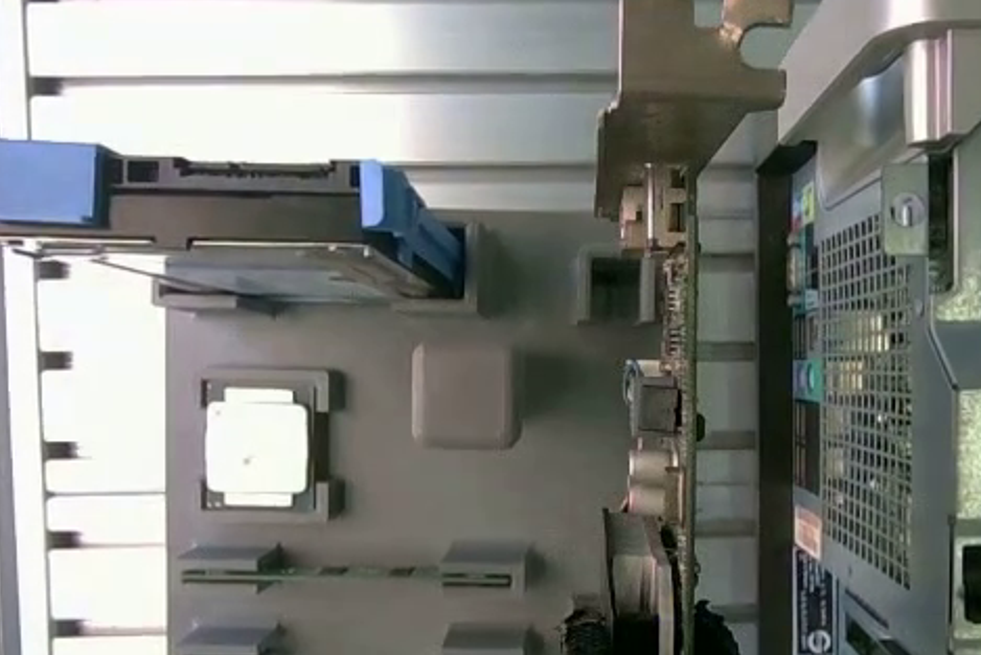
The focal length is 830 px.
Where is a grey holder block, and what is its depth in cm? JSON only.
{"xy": [477, 653], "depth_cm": 34.4}
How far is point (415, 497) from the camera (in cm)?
36.3
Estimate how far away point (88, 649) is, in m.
0.370
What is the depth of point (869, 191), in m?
0.260
